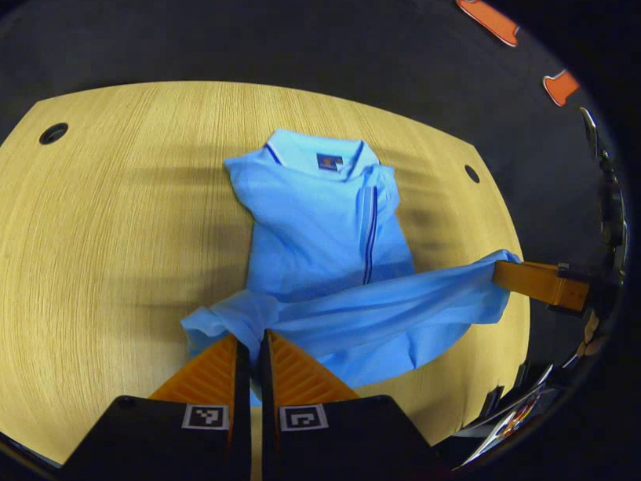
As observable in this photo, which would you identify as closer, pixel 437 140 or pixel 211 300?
pixel 211 300

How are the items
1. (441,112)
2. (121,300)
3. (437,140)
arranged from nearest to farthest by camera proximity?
(121,300) → (441,112) → (437,140)

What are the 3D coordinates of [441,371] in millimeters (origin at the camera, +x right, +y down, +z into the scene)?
(195, 211, 293)

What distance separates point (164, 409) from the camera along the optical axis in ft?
0.179

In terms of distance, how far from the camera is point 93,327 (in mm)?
155

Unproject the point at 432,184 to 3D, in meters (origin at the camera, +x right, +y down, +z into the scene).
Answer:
(0.222, -0.118, 0.441)

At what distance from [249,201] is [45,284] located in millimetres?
267

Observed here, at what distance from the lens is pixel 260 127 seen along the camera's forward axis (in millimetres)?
332

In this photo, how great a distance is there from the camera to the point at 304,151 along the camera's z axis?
326mm

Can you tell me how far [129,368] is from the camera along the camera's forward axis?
6.19 inches

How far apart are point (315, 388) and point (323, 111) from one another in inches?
17.38

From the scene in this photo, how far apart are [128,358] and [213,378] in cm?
16.3

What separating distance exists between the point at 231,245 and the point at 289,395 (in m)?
0.192

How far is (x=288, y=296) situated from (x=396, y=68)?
0.422 meters

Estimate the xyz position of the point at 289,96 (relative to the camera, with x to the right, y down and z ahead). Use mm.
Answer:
(-37, -290, 380)

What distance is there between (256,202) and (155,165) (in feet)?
0.469

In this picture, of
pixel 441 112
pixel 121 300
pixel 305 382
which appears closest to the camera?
pixel 305 382

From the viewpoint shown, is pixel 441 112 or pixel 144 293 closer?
pixel 144 293

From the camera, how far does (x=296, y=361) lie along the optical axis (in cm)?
11.2

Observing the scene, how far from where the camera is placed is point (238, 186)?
27.0 cm

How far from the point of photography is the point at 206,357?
103mm

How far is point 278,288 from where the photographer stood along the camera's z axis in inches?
9.58

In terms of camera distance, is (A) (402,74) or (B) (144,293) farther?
(A) (402,74)
